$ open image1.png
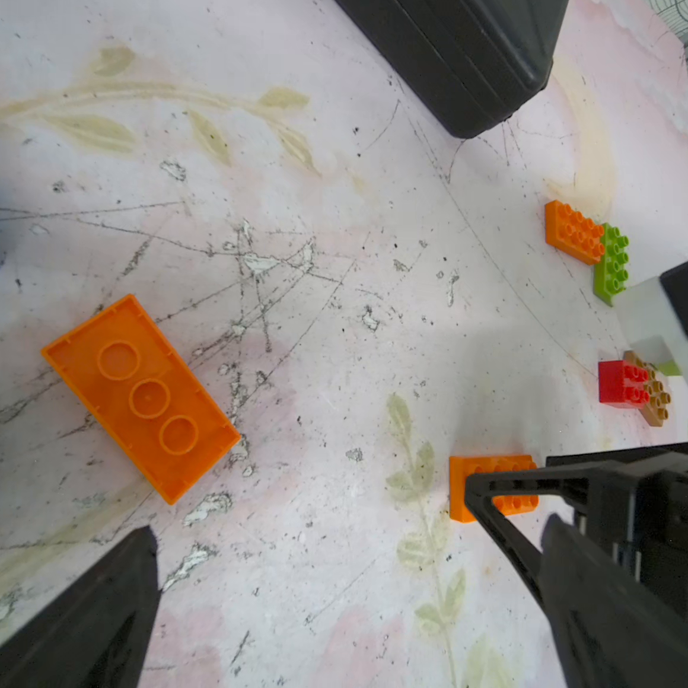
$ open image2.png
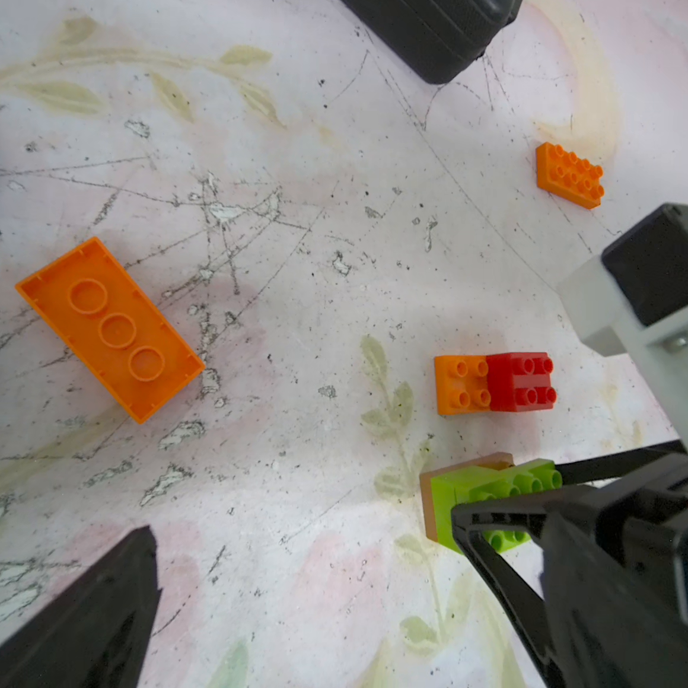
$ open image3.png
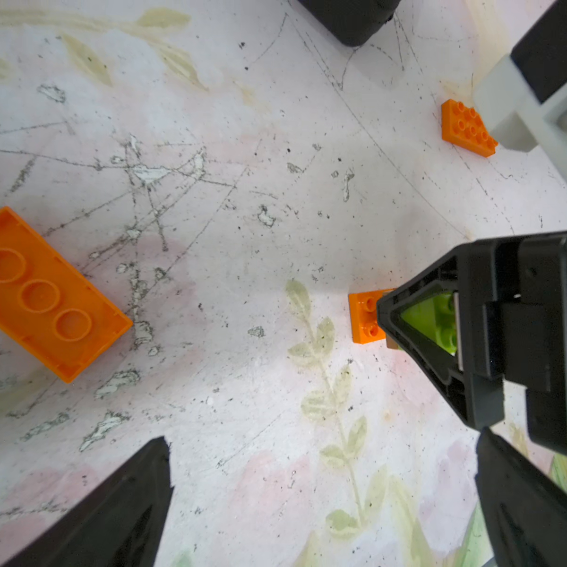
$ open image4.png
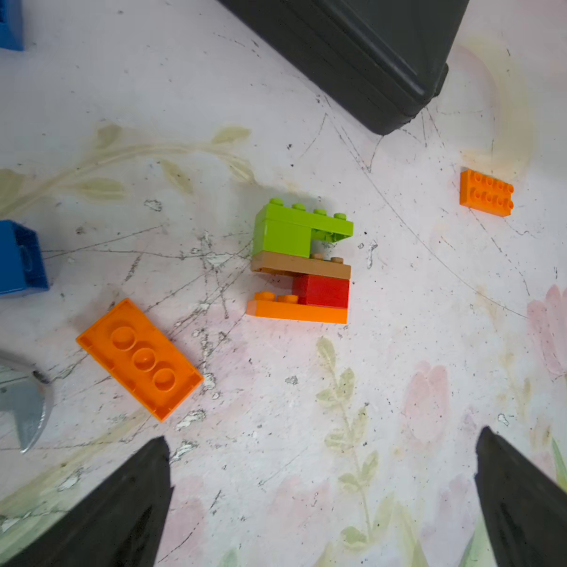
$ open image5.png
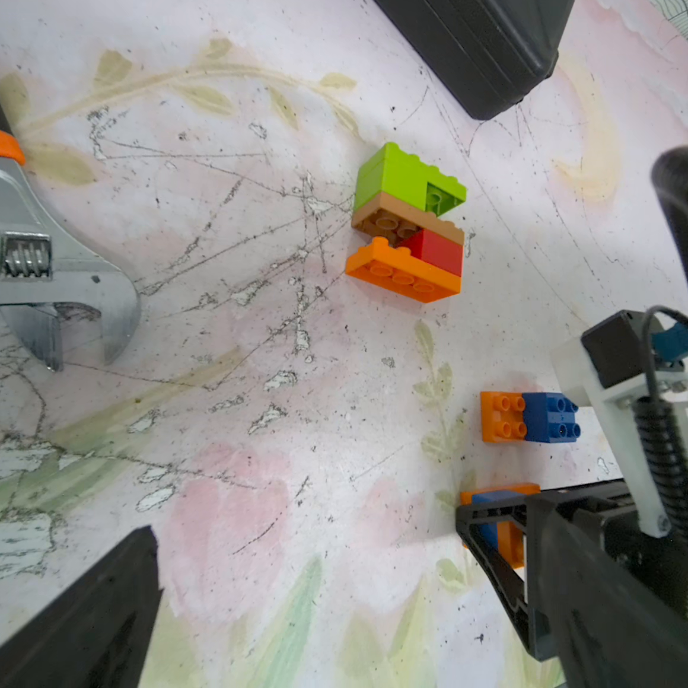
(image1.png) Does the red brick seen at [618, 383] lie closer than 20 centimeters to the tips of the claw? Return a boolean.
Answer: False
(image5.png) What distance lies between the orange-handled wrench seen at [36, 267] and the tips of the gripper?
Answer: 15 centimeters in a straight line.
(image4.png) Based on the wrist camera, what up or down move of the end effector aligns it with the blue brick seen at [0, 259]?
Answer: 3 centimeters up in the wrist view.
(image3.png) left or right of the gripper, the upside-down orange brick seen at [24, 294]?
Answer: Left, I think.
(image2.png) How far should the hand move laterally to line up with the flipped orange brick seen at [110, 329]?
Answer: 9 centimeters to the left, roughly.
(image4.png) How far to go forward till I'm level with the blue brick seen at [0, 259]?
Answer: 7 centimeters along the approach axis.
